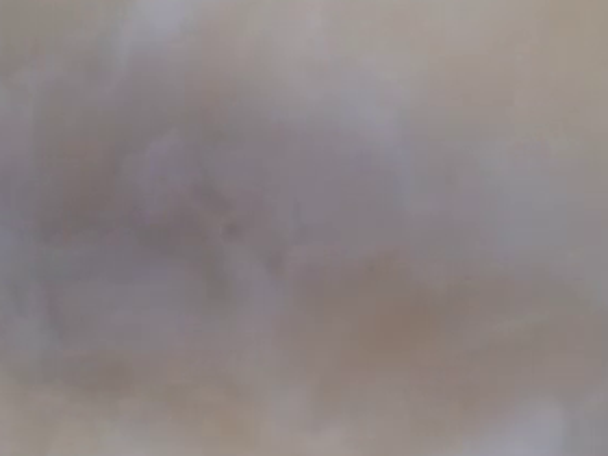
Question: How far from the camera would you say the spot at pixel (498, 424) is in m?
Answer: 0.129 m

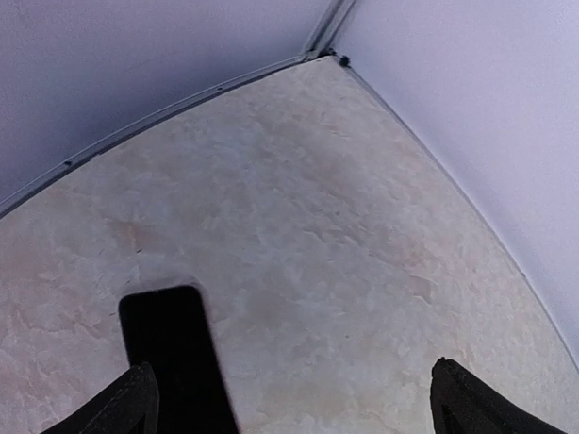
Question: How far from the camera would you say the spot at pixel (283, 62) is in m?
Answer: 0.503 m

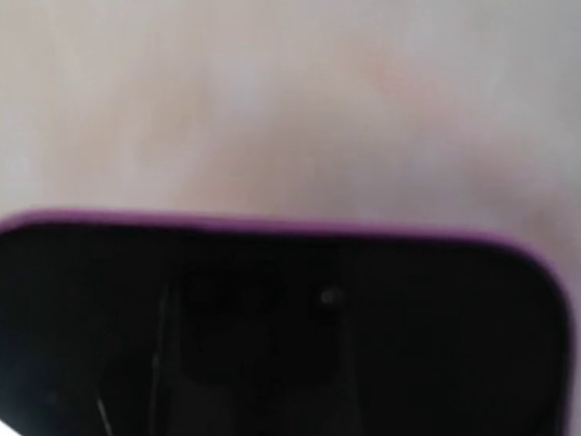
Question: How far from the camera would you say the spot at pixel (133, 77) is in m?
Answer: 0.171 m

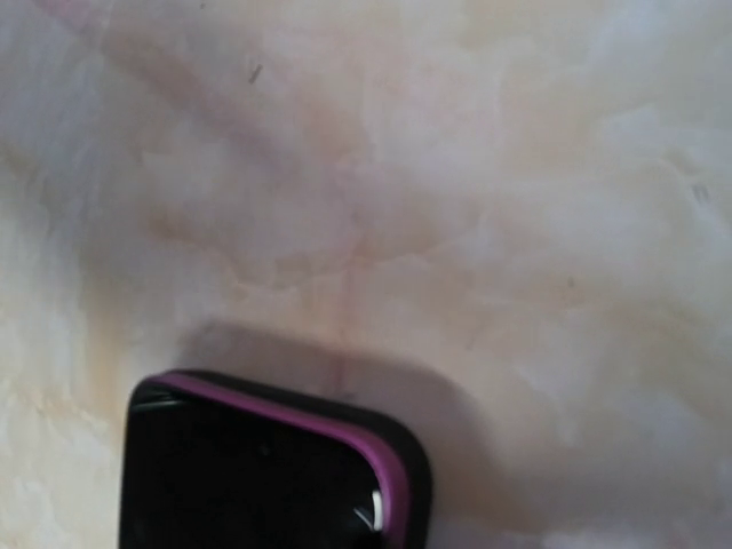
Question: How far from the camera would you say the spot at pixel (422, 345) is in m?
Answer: 0.116 m

